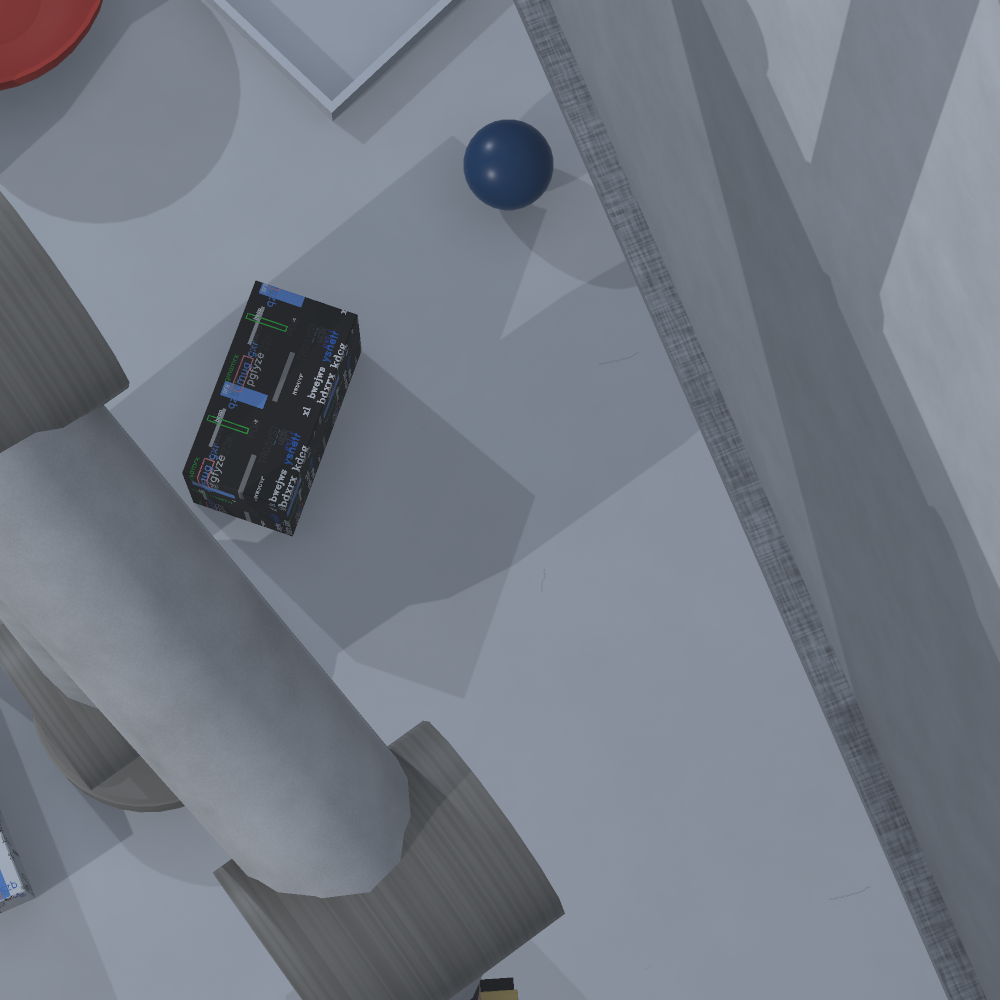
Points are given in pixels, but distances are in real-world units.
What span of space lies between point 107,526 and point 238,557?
2.192 ft

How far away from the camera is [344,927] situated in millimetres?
1219

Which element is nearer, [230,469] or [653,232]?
[230,469]

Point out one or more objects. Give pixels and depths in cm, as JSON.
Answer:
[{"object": "box", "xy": [273, 408], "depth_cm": 173.5}]

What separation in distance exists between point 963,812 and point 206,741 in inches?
46.29

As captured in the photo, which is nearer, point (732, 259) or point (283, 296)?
point (283, 296)

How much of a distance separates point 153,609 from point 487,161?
2.343 feet

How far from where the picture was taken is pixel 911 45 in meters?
1.621

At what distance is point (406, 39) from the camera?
1.858 metres

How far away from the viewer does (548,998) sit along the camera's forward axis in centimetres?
173.7

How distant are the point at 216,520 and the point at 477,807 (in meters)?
0.605

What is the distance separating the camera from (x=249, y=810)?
119.5 cm

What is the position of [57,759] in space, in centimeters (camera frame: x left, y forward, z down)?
(26.3, 173.1, 15.4)

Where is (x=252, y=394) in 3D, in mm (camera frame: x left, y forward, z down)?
(148, 1737, -63)

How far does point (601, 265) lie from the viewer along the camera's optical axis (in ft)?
6.042

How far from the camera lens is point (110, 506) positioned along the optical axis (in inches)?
44.42

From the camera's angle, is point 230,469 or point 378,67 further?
point 378,67

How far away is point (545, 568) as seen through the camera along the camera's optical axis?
5.895ft
